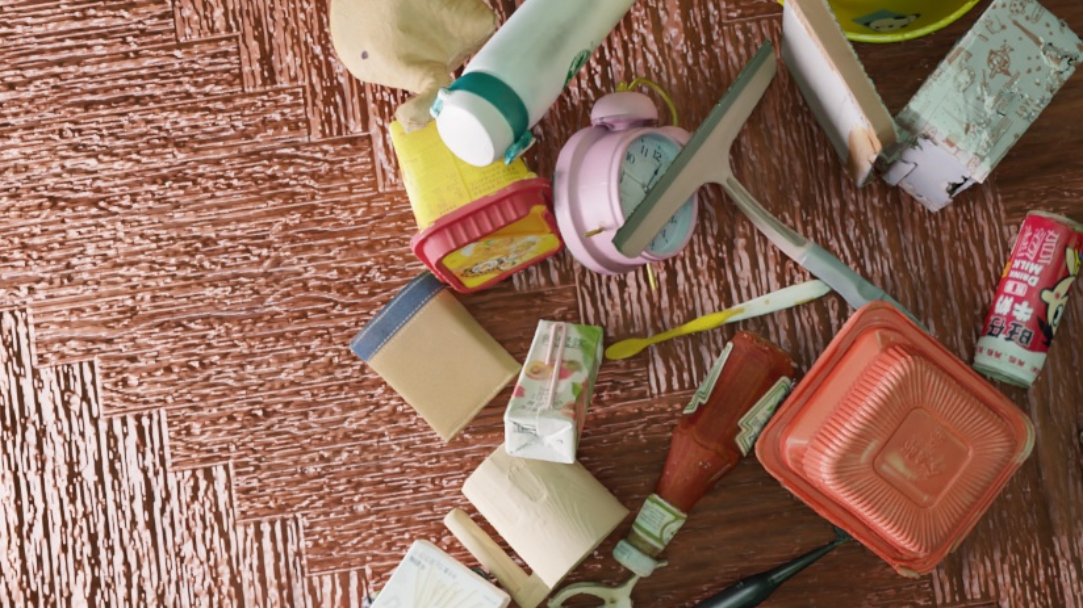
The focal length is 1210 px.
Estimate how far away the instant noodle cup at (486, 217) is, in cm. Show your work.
Endpoints: (411, 242), (562, 242)
Physical size ≈ 11.8 cm
Size in pixels = 562 − 411 = 151 px
Distance from the camera = focal length × physical size / size in pixels = 1210 × 11.8 / 151 = 94.6 cm
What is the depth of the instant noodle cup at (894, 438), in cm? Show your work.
Endpoints: (806, 372), (984, 513)
Physical size ≈ 17.4 cm
Size in pixels = √((984 − 806)² + (513 − 372)²) = 227 px
Distance from the camera = focal length × physical size / size in pixels = 1210 × 17.4 / 227 = 92.7 cm
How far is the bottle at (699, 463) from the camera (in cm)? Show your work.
Endpoints: (773, 345), (624, 566)
Physical size ≈ 20.8 cm
Size in pixels = √((773 − 624)² + (566 − 345)²) = 267 px
Distance from the camera = focal length × physical size / size in pixels = 1210 × 20.8 / 267 = 94.3 cm
